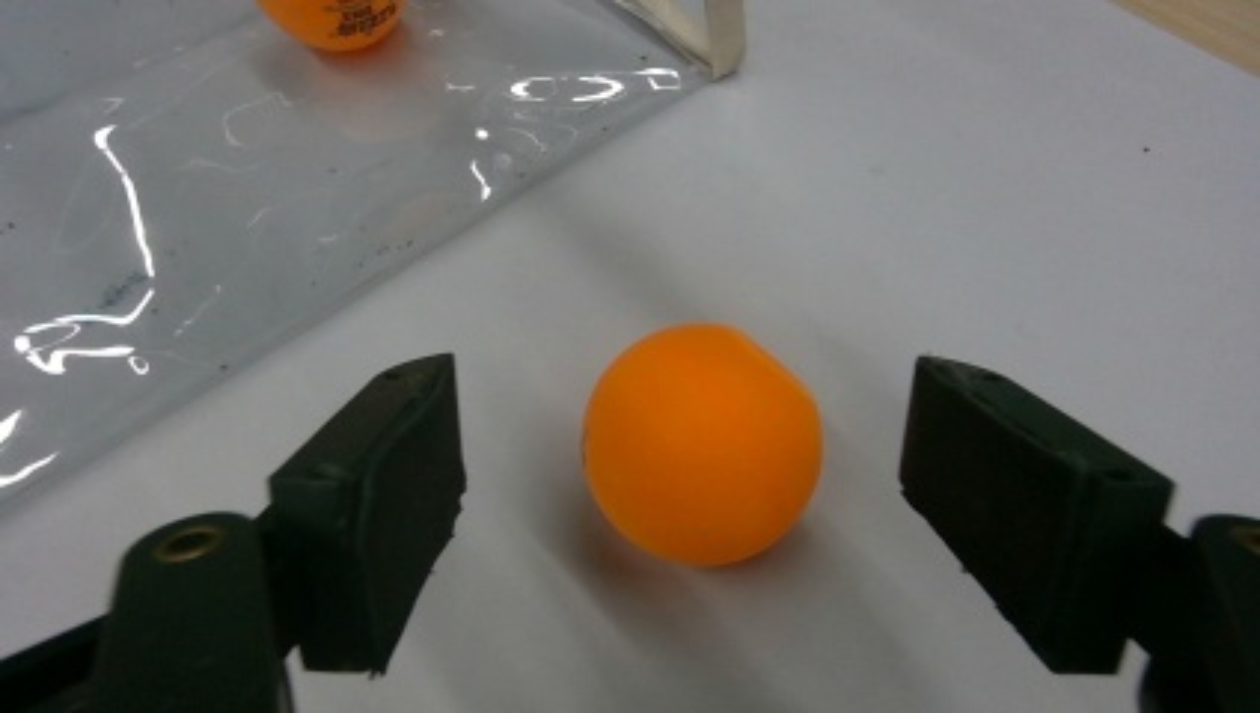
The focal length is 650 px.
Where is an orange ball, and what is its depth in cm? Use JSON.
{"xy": [702, 444], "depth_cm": 9.4}
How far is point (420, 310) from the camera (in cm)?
14.4
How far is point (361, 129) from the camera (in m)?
0.169
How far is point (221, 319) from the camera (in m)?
0.142
